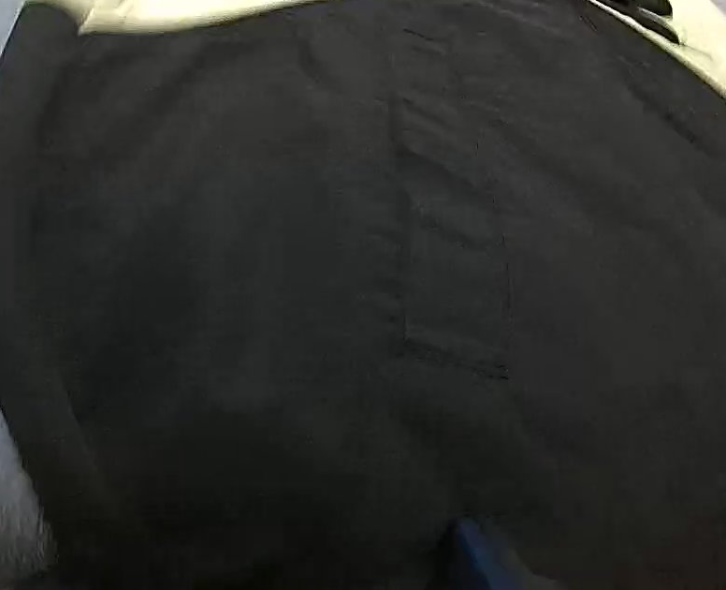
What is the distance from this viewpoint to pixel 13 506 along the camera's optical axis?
9.7cm

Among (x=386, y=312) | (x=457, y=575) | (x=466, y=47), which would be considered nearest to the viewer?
(x=457, y=575)

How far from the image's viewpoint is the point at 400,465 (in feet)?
0.387

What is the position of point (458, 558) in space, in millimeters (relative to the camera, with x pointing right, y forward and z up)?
(20, 103, -50)

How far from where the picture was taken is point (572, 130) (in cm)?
21.5

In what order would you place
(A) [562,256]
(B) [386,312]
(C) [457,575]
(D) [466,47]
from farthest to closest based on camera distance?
(D) [466,47]
(A) [562,256]
(B) [386,312]
(C) [457,575]

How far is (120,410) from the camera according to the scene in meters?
0.105

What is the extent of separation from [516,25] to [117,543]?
0.877 feet

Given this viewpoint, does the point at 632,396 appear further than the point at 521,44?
No

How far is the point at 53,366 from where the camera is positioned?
105 mm

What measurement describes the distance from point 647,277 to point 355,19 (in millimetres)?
141

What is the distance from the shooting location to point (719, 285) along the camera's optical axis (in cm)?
19.6

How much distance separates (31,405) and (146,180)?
2.40 inches

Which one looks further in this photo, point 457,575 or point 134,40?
point 134,40

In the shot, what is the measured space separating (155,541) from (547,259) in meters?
0.133

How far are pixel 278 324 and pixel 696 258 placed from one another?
16.9 centimetres

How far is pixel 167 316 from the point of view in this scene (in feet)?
0.384

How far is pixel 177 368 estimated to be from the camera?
0.112 metres

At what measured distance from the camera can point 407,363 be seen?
13.1 centimetres

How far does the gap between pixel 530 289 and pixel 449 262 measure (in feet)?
0.085

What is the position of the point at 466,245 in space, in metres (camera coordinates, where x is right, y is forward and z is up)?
(0.029, 0.159, 0.014)

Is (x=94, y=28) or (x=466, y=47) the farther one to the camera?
(x=466, y=47)

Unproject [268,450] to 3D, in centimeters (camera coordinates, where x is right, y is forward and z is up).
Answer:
(-1.8, 10.8, -3.0)
